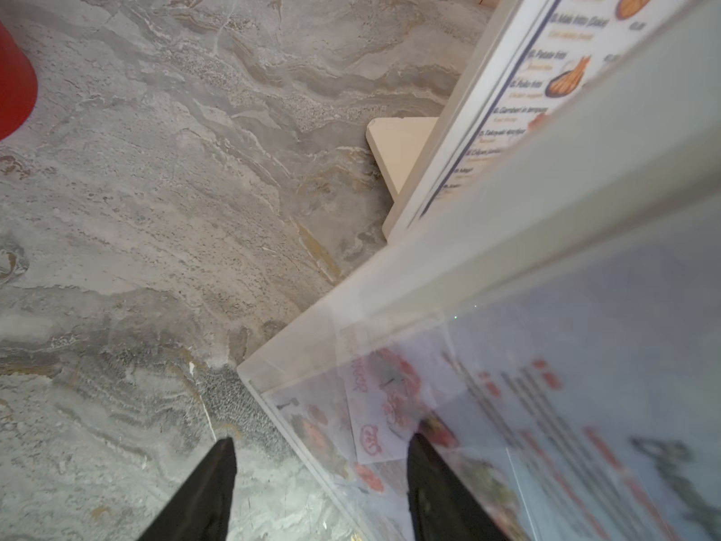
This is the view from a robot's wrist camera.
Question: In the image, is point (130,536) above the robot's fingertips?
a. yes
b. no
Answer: b.

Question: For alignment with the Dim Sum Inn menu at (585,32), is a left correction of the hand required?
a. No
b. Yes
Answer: a.

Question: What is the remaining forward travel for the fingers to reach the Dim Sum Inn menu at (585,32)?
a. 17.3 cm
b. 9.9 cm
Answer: b.

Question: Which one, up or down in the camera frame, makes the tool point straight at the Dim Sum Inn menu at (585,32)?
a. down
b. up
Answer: b.

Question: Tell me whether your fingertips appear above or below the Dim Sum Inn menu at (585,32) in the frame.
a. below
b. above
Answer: a.

